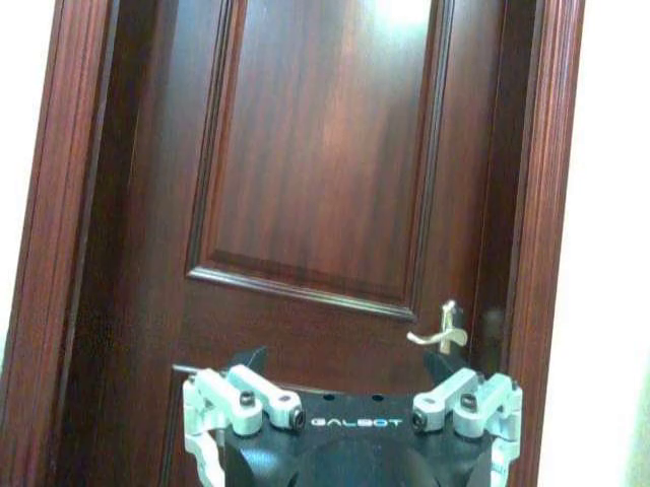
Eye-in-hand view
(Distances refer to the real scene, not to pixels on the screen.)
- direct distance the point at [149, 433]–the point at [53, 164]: 358 mm
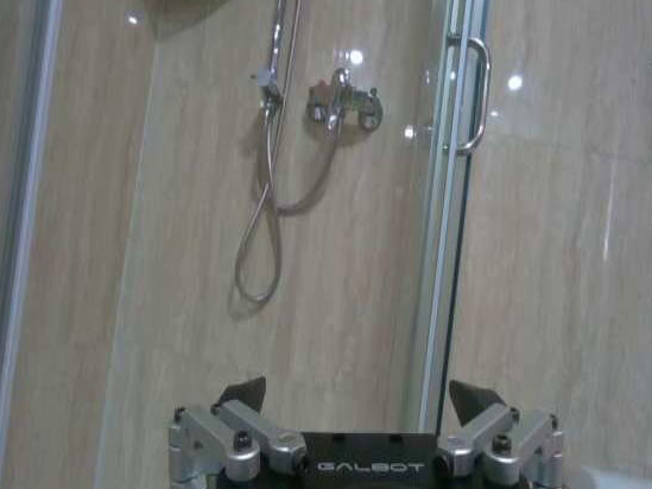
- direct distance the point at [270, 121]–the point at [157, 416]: 656 mm
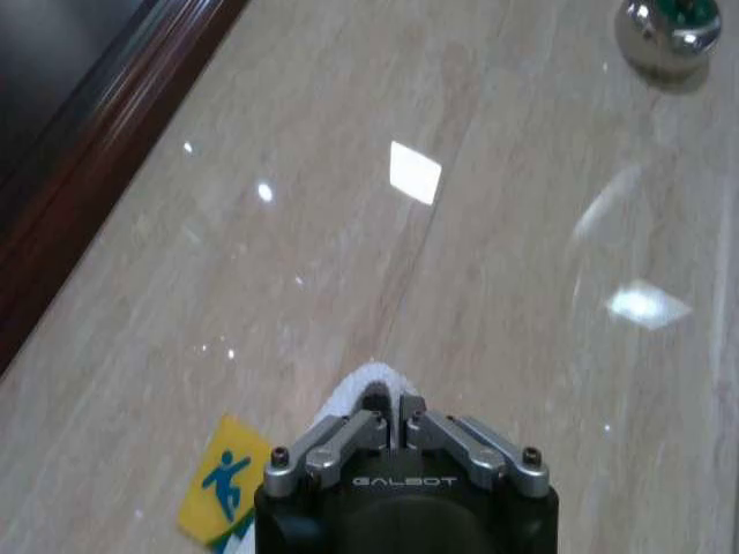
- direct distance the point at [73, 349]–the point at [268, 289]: 149 mm
